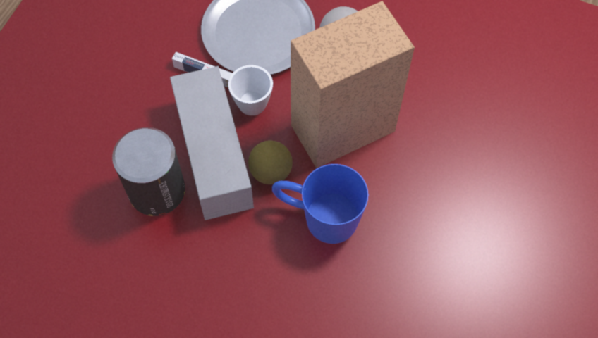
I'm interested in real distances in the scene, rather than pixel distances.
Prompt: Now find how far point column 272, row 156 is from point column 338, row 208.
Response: Approx. 10.9cm.

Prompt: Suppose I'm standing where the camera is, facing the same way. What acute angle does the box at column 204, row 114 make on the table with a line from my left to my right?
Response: Approx. 75 degrees.

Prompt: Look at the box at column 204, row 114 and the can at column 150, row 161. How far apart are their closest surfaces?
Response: Approx. 1.4cm.

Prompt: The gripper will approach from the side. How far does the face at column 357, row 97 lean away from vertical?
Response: Approx. 0 degrees.

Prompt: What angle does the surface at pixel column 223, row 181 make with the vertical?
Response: Approx. 90 degrees.

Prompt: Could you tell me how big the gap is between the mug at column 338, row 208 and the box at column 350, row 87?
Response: Approx. 3.5cm.

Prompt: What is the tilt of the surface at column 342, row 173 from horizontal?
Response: Approx. 86 degrees.

